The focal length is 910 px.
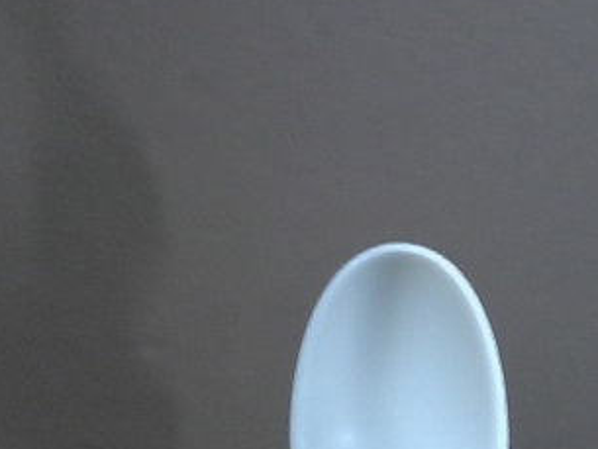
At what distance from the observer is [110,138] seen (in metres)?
0.227

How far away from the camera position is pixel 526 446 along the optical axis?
0.235 m

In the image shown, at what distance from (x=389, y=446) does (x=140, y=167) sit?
0.351 feet

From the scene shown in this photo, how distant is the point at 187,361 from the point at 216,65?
7.4 cm

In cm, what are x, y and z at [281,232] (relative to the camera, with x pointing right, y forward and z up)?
(-0.4, 23.0, -0.2)

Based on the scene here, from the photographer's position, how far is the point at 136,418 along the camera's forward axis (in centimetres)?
22.8

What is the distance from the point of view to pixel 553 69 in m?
0.233

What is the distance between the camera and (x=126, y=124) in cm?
22.7

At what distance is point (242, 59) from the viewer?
0.228m

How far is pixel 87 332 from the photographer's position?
0.745 feet

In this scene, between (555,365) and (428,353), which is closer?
(428,353)

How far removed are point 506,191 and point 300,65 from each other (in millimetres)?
62

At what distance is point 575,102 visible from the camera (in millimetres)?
233

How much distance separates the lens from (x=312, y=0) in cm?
22.9

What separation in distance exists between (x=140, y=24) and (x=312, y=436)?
12.1 cm

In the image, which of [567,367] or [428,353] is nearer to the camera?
[428,353]

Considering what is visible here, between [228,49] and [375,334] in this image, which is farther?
[228,49]

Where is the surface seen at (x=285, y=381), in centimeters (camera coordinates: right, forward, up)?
(-0.3, 23.0, -4.0)

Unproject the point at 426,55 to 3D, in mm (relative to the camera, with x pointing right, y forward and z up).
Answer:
(32, 231, 43)

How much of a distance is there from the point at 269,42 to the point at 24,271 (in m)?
0.083

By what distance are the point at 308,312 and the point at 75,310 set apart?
0.057 metres
